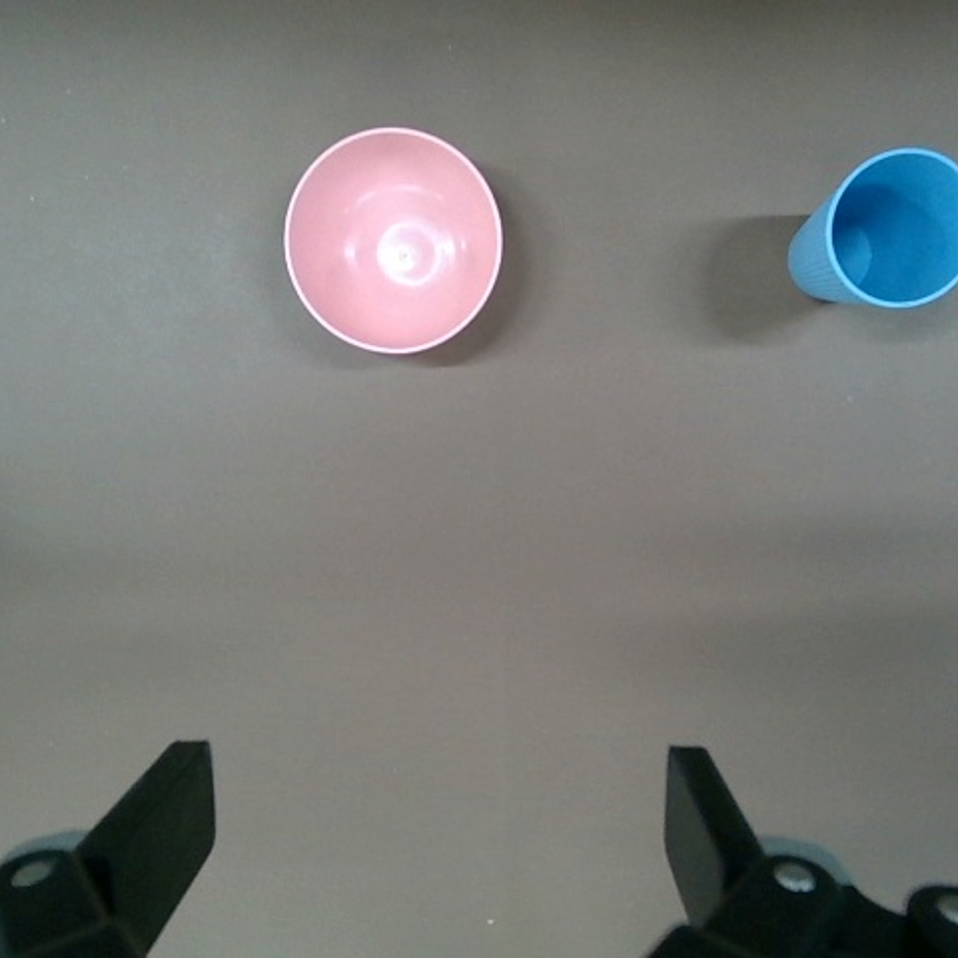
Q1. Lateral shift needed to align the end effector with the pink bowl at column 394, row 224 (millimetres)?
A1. Just about 54 mm left.

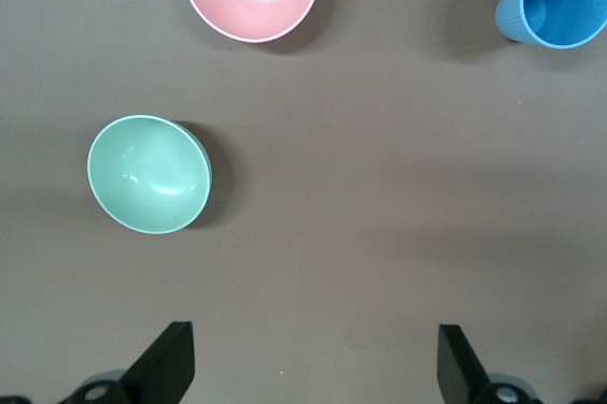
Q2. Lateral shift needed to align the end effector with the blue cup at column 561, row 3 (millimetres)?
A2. Just about 232 mm right.

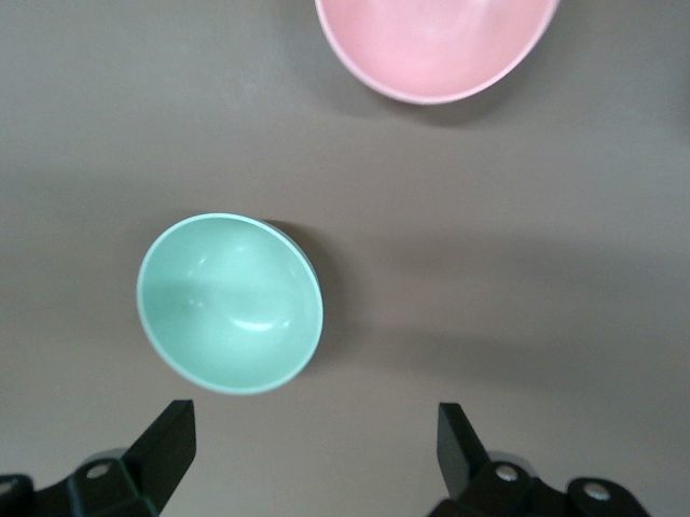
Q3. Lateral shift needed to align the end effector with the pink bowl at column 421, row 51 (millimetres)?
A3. Just about 60 mm right.

